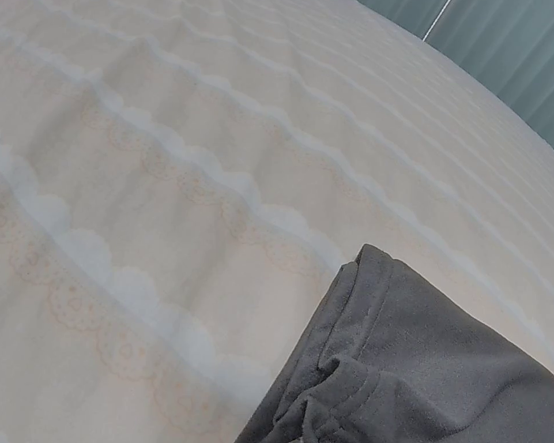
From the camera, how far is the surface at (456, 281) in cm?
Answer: around 17 cm
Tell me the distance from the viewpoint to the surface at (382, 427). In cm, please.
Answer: around 9 cm
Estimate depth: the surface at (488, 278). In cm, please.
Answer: around 19 cm
